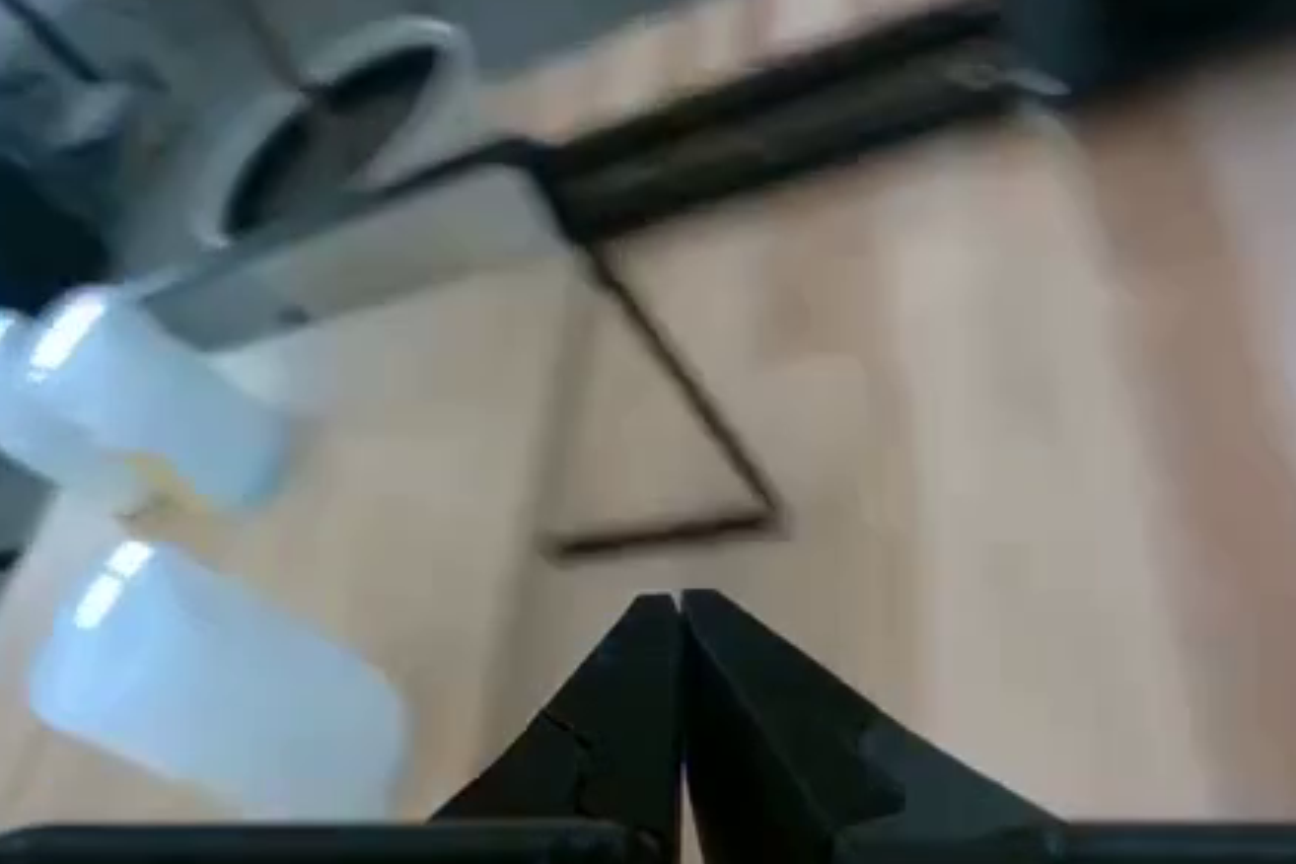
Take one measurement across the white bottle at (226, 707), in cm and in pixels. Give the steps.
Actual span ≈ 3.2 cm
Edge pixels: (192, 783), (271, 607)
Apparent span = √((271 - 192)² + (783 - 607)²) = 193 px
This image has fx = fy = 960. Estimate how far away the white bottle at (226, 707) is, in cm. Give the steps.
Depth = focal length × actual span / apparent span = 960 × 3.2 / 193 = 15.9 cm
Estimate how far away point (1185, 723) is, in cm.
24.8
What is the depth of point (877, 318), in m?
0.37
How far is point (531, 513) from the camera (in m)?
0.20
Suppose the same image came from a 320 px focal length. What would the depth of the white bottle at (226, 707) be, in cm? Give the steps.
Depth = focal length × actual span / apparent span = 320 × 3.2 / 193 = 5.3 cm
